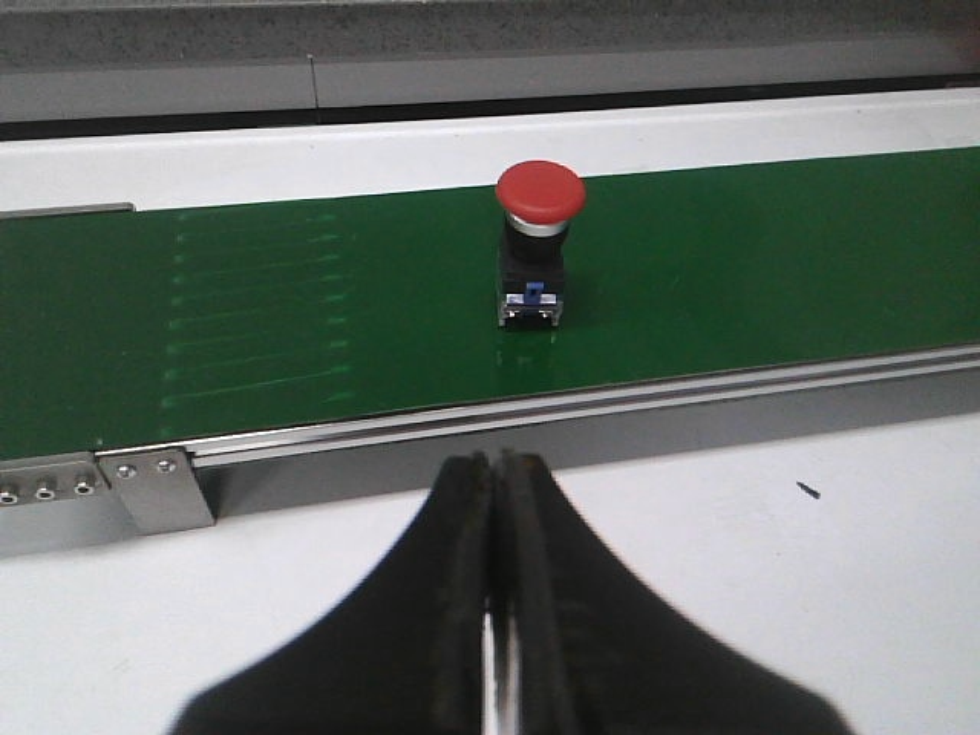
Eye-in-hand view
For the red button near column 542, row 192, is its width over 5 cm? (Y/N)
N
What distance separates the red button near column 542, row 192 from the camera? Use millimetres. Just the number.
306
